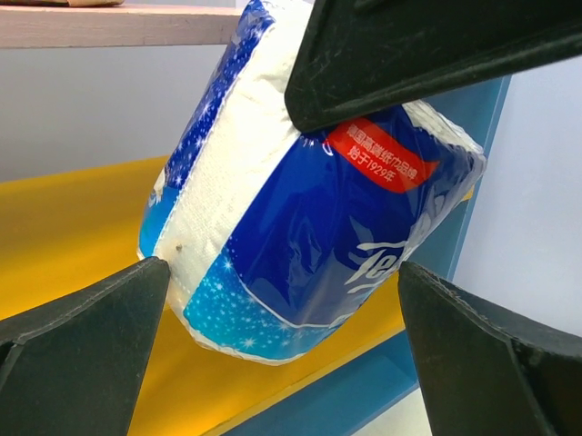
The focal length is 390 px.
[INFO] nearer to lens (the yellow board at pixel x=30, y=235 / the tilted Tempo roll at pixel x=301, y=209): The tilted Tempo roll
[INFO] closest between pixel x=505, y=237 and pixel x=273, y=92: Pixel x=273, y=92
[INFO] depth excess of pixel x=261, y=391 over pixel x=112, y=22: 16.3 centimeters
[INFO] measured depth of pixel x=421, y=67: 8.9 centimeters
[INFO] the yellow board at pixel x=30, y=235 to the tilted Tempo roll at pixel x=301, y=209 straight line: 20.9 centimeters
